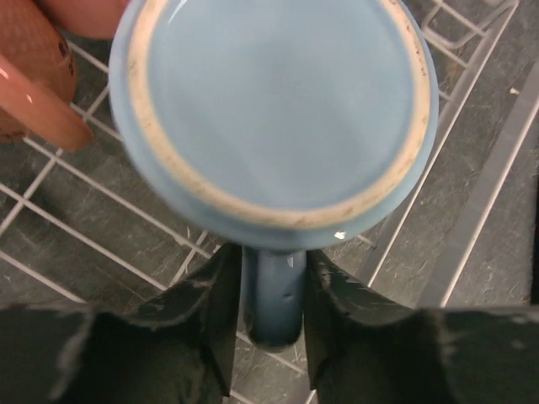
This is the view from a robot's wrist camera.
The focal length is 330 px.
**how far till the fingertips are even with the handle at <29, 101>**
Around 1.9 centimetres to go.

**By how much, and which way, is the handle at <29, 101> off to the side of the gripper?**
From here, 8.3 centimetres left.

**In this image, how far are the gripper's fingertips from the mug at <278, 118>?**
The fingertips are 7.1 centimetres from the mug at <278, 118>.

